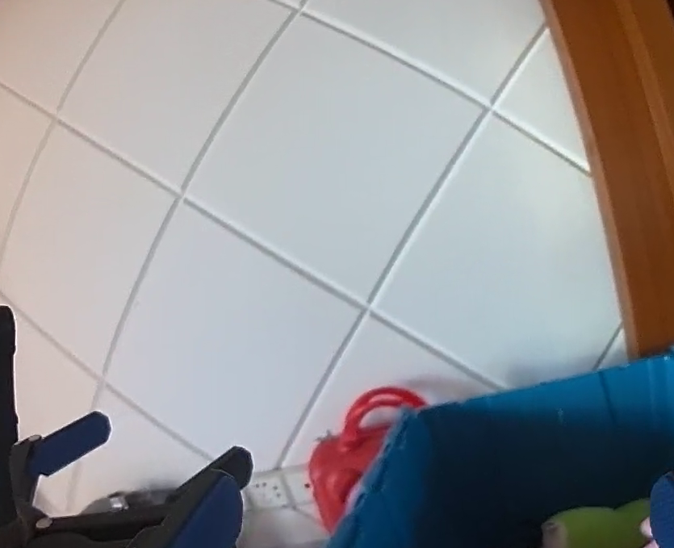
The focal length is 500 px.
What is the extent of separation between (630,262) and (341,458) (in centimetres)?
55.6

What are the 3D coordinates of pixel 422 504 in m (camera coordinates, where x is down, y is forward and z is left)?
(0.275, 0.543, -0.094)

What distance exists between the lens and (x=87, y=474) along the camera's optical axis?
0.987m

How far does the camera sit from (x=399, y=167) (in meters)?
0.849

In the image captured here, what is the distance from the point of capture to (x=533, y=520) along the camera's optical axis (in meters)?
0.609

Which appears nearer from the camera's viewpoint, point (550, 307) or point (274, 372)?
point (550, 307)

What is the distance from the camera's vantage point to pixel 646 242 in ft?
2.223

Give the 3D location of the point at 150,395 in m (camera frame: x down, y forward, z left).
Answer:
(0.233, 0.946, 0.388)

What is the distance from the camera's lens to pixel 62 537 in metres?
0.143

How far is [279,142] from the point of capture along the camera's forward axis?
88.3cm

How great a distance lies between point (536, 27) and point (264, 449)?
946mm

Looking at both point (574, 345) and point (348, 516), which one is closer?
point (348, 516)

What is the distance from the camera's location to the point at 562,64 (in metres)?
0.722

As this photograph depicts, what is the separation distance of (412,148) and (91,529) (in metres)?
0.790

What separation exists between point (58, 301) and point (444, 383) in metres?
0.833

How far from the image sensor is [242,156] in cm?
89.5

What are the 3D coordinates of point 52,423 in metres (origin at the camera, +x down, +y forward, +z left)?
(0.316, 0.996, 0.686)

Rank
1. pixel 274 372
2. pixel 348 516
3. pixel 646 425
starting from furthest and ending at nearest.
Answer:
pixel 274 372
pixel 646 425
pixel 348 516

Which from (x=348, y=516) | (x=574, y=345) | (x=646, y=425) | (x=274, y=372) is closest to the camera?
(x=348, y=516)

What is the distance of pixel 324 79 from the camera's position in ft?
2.838

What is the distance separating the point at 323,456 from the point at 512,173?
0.575 m

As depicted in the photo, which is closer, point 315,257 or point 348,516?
point 348,516

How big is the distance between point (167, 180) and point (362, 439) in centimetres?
60.1
